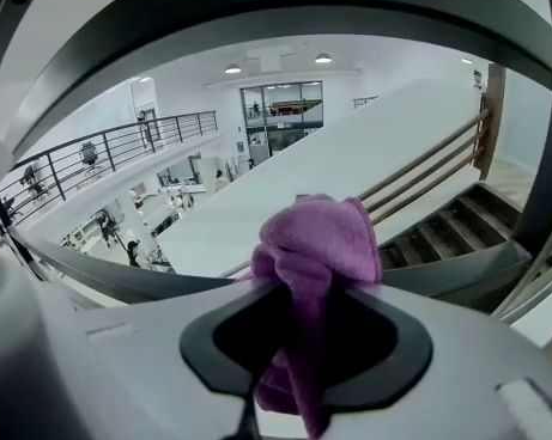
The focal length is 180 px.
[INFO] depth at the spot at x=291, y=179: 166.4 centimetres
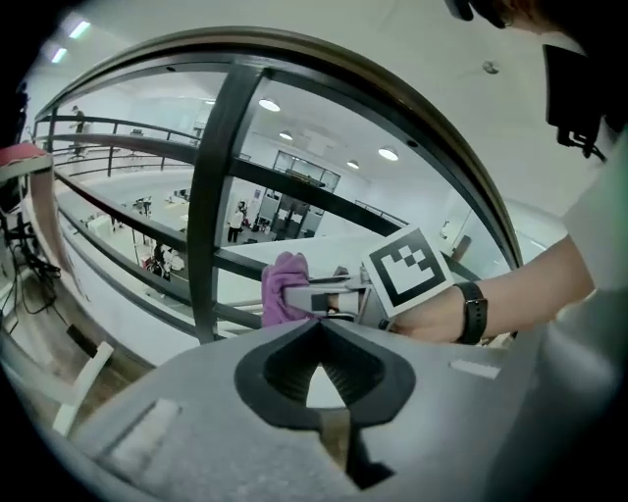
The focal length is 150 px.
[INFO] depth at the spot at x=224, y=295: 218.0 centimetres
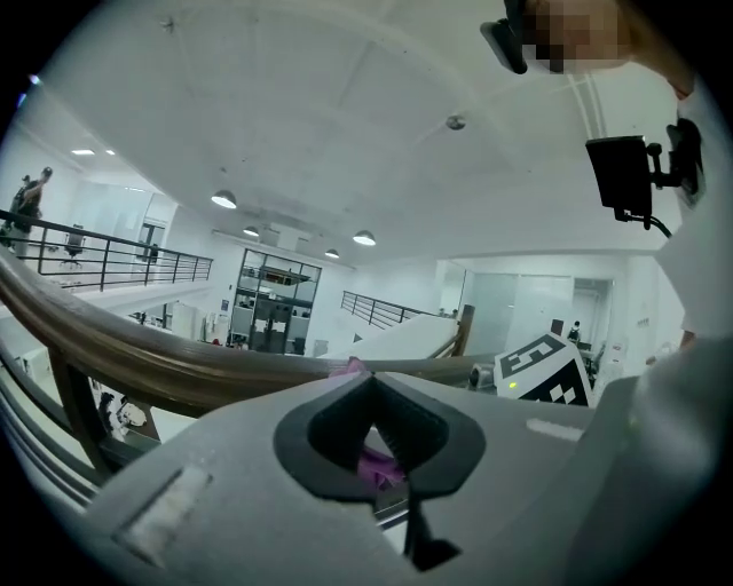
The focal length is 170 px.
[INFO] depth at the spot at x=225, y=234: 538.9 centimetres
